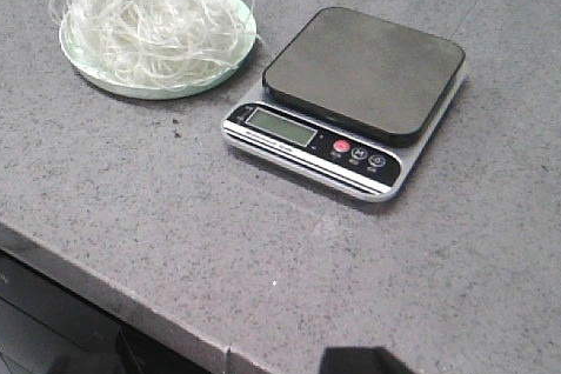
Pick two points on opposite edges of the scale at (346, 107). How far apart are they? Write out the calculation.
Physical size ≈ 14.0 cm
Edge pixels: (271, 63), (431, 132)
Size in the image = √((431 − 271)² + (132 − 63)²) = 174 px
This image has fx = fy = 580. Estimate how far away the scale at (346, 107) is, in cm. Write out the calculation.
Distance = focal length × physical size ÷ size in the image = 580 × 14.0 ÷ 174 = 46.7 cm
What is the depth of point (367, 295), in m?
0.39
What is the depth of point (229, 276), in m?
0.40
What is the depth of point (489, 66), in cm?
54.8
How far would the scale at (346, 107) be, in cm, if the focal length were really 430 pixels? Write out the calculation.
Distance = focal length × physical size ÷ size in the image = 430 × 14.0 ÷ 174 = 34.6 cm
